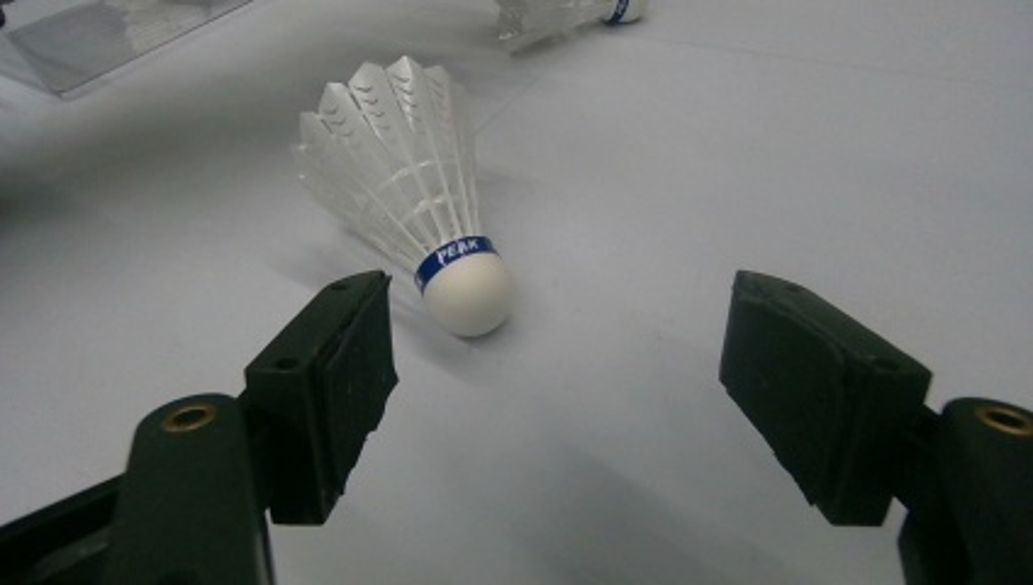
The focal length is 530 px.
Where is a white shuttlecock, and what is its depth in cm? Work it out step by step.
Position in the image: (386, 149)
Edge pixels: (330, 83), (496, 252)
Size in pixels = √((496 − 330)² + (252 − 83)²) = 237 px
Physical size ≈ 7.1 cm
Depth = focal length × physical size ÷ size in pixels = 530 × 7.1 ÷ 237 = 15.9 cm
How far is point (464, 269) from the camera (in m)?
0.143
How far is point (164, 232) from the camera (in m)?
0.212
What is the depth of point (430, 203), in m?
0.152
